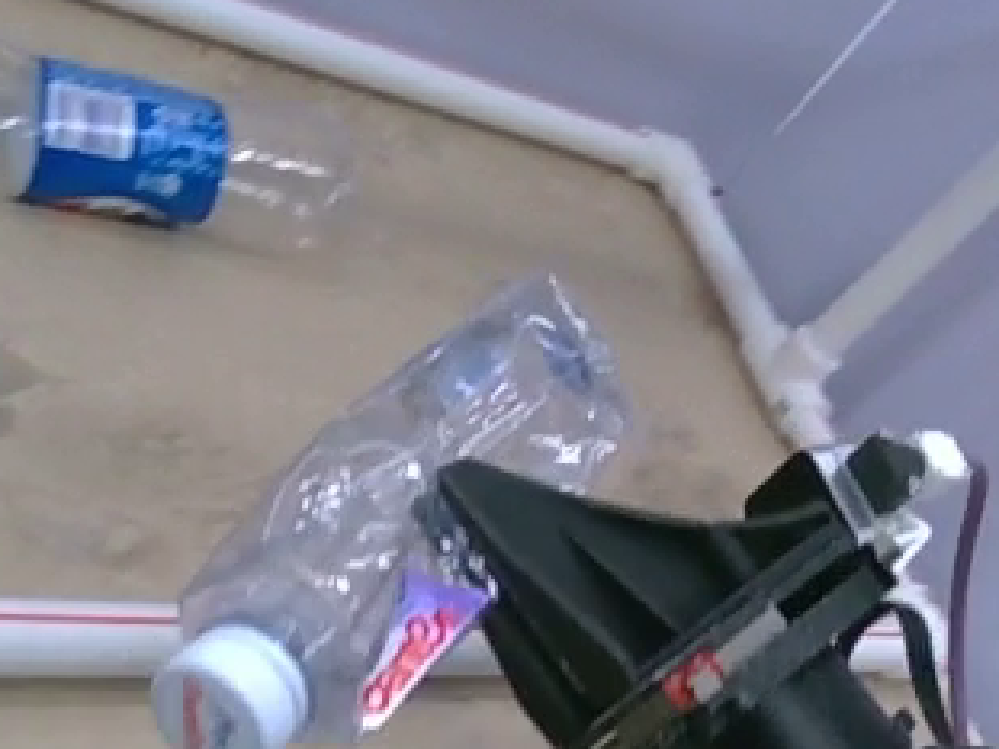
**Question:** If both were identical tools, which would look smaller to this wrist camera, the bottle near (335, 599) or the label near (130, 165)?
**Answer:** The label.

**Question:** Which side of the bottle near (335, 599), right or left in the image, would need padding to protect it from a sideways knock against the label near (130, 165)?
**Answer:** Left.

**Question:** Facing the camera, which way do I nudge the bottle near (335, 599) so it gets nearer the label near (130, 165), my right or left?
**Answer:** Right.

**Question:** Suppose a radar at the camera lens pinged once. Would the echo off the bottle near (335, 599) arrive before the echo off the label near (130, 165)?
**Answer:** Yes.

